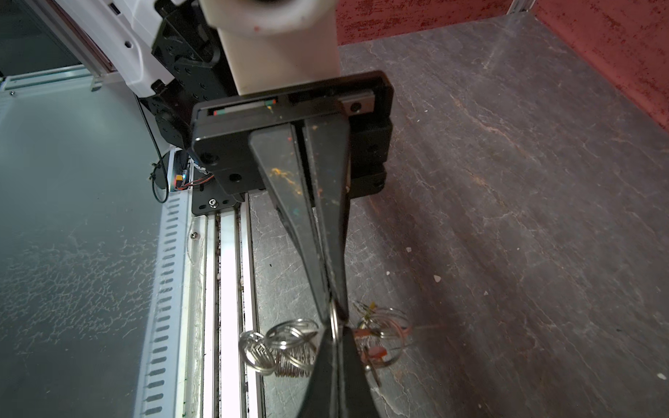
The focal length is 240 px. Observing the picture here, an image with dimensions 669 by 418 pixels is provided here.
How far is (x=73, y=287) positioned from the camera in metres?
0.327

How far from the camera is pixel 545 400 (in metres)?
0.263

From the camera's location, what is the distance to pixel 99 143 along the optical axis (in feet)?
1.449

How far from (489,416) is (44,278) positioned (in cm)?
57.3

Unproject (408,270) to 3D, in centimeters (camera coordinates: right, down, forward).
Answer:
(9.7, 7.6, 32.6)

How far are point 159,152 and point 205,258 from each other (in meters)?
0.216

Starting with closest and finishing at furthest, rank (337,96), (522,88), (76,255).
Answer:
(337,96), (76,255), (522,88)

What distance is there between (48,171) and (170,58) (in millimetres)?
421

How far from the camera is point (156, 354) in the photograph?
0.955ft

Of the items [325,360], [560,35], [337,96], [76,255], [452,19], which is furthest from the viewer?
[452,19]

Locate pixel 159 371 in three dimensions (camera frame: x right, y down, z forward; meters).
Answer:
(-0.201, 0.175, 0.283)

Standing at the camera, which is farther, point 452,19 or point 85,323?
point 452,19

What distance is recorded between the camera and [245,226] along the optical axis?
0.361 metres

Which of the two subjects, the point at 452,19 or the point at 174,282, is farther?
the point at 452,19

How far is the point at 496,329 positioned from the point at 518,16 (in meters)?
0.688

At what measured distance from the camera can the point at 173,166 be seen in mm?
415

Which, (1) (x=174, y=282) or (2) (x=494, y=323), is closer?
(2) (x=494, y=323)

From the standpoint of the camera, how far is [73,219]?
0.373 metres

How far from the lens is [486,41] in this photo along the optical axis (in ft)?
1.790

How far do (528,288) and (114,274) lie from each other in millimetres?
547

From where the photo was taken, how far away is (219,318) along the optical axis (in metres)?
0.315

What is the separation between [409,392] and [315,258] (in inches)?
10.04

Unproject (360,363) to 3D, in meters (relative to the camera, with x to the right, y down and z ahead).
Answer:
(0.008, 0.044, 0.076)
